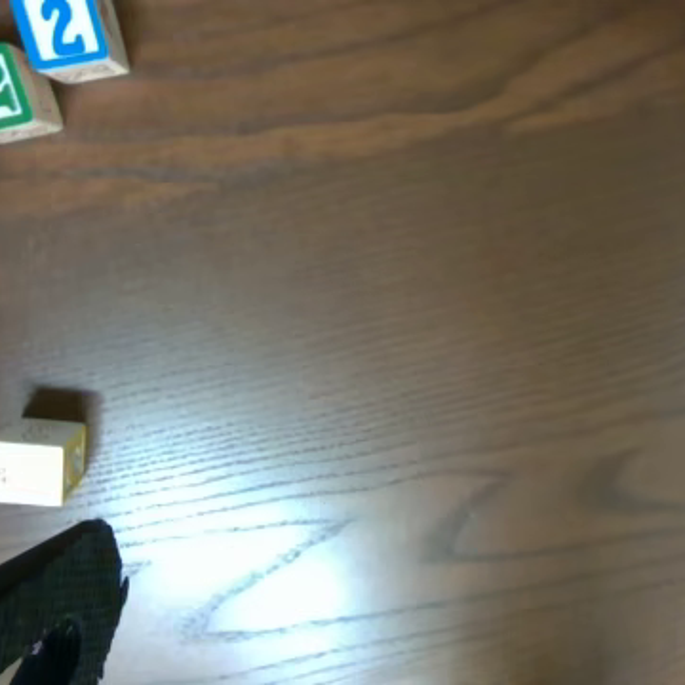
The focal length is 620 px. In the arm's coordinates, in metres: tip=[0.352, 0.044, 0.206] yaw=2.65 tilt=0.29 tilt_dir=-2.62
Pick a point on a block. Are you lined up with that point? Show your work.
Block: at (0, 103)
Spot straight below the gripper: (344, 329)
Error right in the image ≈ -0.133 m
Error up in the image ≈ 0.096 m
Image right, in the arm's axes = (cos(yaw), sin(yaw)) = (cos(2.65), sin(2.65)) = (-0.882, 0.472)
Image up, in the arm's axes = (-sin(yaw), cos(yaw)) = (-0.472, -0.882)
Move = error right × image right + error up × image up = -0.133 × (-0.882, 0.472) + 0.096 × (-0.472, -0.882) = (0.072, -0.147) m
New position = tip + move = (0.352, 0.044) + (0.072, -0.147) = (0.424, -0.103) m
Distance to move = √(0.072² + (-0.147)²) = 0.164 m
Lined up (within 0.02 m)? 0.164 ≥ 0.02, so no
